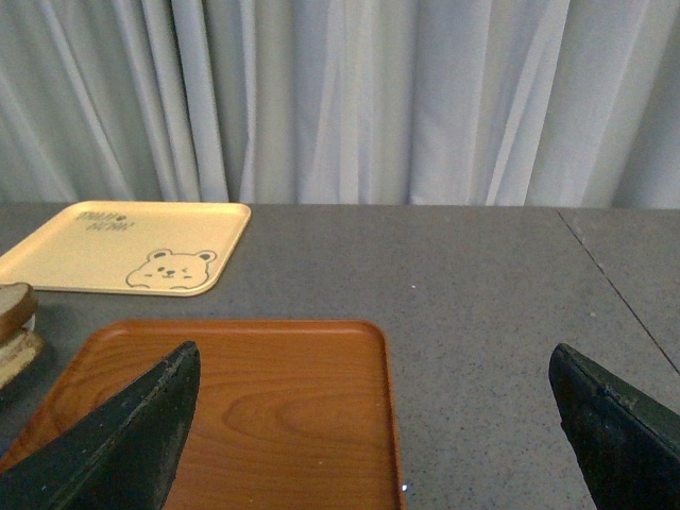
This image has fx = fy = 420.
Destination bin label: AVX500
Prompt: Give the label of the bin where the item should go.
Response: AVX500

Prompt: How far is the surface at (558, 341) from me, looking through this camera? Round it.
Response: 17 inches

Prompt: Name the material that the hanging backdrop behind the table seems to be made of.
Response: Pale fabric

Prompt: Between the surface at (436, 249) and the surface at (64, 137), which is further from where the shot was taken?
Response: the surface at (64, 137)

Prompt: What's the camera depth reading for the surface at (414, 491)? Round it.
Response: 12 inches

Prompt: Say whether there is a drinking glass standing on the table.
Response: No, there is no drinking glass on the table.

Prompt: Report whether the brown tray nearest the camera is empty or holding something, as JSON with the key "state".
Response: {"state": "empty"}

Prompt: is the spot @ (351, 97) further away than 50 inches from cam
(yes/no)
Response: no

